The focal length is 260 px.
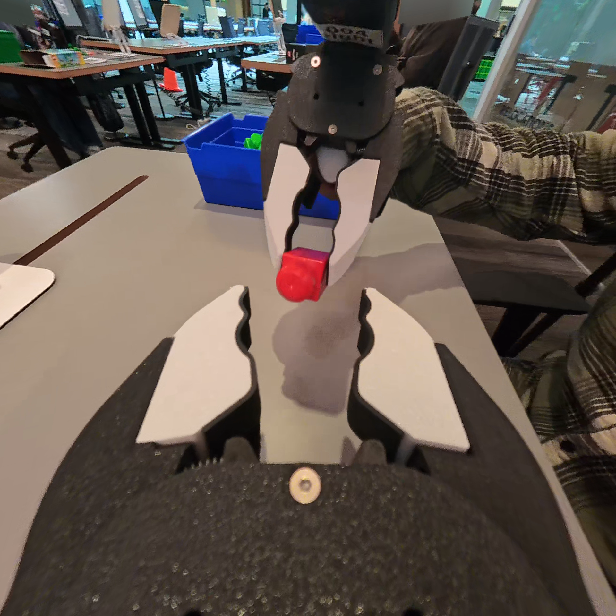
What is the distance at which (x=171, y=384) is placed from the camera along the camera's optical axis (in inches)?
2.88

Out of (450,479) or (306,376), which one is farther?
(306,376)

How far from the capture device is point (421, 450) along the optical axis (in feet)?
0.199

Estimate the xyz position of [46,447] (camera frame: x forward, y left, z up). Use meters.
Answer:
(0.197, 0.199, -0.106)

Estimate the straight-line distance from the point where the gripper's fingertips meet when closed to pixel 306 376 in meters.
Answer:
0.133

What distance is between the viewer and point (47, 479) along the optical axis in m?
0.184

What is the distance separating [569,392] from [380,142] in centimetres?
37.2

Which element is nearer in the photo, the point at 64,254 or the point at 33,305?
the point at 33,305

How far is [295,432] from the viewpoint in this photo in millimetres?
217

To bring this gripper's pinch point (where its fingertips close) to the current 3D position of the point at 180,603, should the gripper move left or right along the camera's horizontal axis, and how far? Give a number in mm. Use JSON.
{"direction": "left", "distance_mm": 17}

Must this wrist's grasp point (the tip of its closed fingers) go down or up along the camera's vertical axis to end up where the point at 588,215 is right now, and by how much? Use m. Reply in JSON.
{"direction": "up", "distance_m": 0.095}

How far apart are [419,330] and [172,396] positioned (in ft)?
0.276

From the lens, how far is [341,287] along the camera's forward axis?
343 millimetres

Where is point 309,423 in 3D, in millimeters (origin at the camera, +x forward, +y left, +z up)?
(222, -2, -99)

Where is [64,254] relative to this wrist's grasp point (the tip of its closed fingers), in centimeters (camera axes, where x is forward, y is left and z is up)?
(20.9, 33.1, 6.3)

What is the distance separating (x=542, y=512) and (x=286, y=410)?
0.196 metres

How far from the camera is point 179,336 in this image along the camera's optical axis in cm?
9.0

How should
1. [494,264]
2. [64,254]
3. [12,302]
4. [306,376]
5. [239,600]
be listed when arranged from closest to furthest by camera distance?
[239,600]
[306,376]
[12,302]
[64,254]
[494,264]

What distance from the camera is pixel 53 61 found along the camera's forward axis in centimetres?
151.3

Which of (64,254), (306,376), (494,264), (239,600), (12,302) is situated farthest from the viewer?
(494,264)

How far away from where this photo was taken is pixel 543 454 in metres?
0.216

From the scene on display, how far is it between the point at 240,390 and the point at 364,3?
163 mm

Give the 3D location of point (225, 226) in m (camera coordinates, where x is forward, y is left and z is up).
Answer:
(0.428, 0.137, 0.135)

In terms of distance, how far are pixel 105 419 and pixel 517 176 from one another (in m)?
0.395

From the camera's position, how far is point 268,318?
11.78 inches

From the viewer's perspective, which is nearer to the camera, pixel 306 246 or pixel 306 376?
pixel 306 376

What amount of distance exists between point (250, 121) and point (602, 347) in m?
0.675
